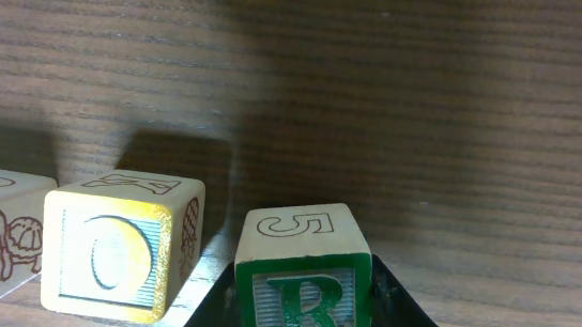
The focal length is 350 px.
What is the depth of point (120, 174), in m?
0.100
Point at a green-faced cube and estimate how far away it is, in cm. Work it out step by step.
Location: (303, 257)
Opposite edges: (237, 282), (370, 279)
Size in pixels = sqrt((370 - 237)**2 + (282 - 279)**2) = 133 px
Real size ~ 3.0 cm
Distance = focal length * real size / size in pixels = 350 * 3.0 / 133 = 7.9 cm
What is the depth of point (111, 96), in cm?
10.4
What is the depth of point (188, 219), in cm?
9.2
